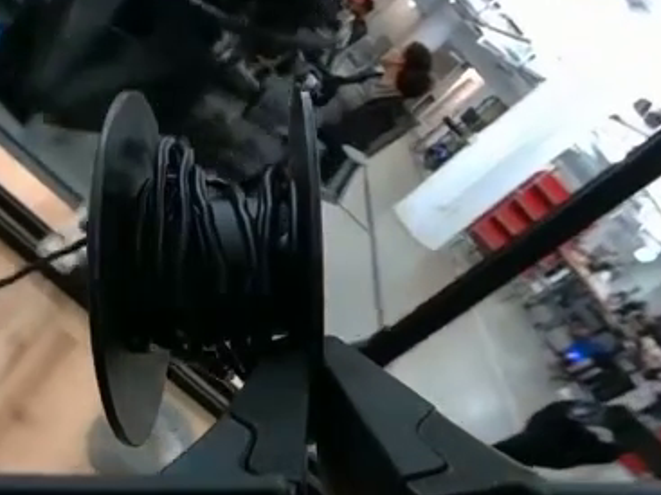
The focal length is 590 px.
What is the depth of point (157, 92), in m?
0.256
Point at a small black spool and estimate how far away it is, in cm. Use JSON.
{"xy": [206, 292], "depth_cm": 11.2}
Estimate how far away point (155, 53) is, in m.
0.252
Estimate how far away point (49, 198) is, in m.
0.945
